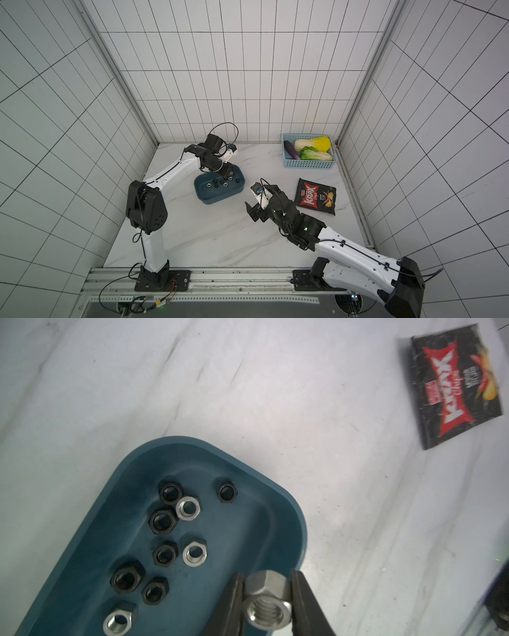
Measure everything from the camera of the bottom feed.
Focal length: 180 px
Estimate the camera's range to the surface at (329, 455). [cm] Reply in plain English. The depth is 23.8 cm.
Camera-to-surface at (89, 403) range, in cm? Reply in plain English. About 17.4 cm from the camera.
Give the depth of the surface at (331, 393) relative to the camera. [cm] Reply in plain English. Estimated at 24.0 cm.
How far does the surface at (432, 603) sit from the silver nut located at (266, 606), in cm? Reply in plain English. The distance is about 35.5 cm.
